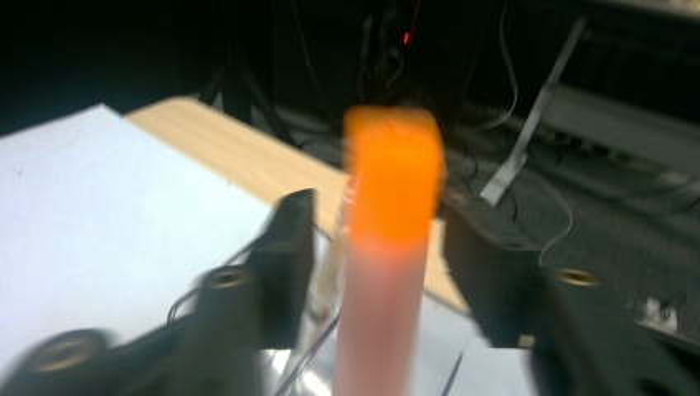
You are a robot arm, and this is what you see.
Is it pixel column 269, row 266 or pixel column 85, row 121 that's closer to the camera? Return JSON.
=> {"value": "pixel column 269, row 266"}
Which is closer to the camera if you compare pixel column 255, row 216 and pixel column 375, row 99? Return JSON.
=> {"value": "pixel column 255, row 216"}
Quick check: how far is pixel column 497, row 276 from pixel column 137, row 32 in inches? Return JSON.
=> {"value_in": 50.6}
